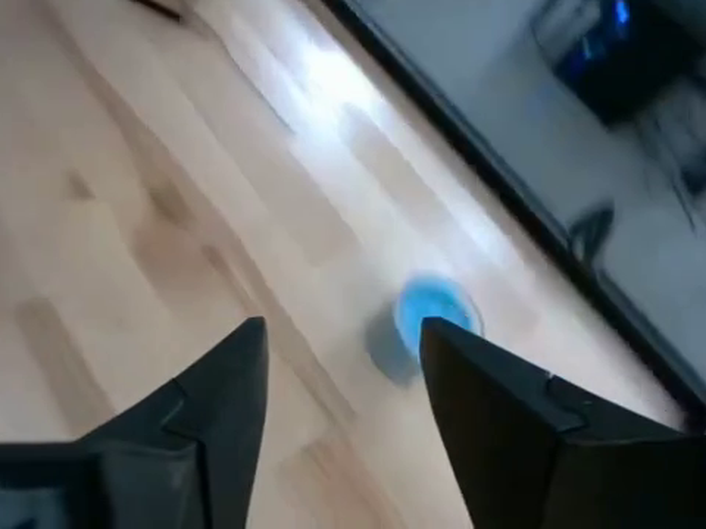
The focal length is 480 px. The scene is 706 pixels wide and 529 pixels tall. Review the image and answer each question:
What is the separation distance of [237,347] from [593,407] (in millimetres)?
57

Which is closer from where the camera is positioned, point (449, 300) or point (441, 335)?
point (441, 335)

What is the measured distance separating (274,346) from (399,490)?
0.097 m

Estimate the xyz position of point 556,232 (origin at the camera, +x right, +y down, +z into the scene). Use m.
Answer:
(0.158, -0.025, 0.388)

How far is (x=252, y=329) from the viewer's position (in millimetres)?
96

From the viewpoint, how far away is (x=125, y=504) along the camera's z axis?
3.9 cm

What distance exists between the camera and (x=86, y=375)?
0.691ft

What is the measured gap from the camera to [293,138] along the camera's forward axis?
0.347 metres

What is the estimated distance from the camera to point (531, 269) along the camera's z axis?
376 millimetres

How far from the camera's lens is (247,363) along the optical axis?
0.080m

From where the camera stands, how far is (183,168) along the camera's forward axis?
0.962 feet

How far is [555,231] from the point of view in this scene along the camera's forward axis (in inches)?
15.30

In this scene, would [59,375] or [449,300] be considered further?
[449,300]

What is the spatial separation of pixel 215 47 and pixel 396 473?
0.327 meters

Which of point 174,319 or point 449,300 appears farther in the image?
point 449,300

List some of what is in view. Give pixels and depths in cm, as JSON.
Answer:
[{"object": "blue tealight", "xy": [428, 299], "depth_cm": 26.8}]

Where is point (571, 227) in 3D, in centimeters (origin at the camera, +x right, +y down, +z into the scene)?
(17.4, -3.0, 39.9)

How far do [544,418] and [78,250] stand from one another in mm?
244
